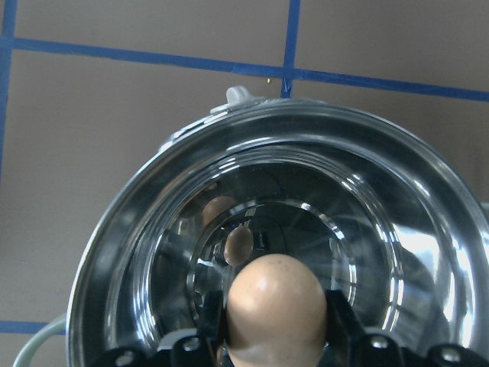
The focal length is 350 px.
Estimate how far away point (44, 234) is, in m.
0.298
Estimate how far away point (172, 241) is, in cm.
24.0
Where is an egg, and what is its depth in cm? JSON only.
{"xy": [276, 306], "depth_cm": 13.6}
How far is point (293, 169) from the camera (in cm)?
25.5
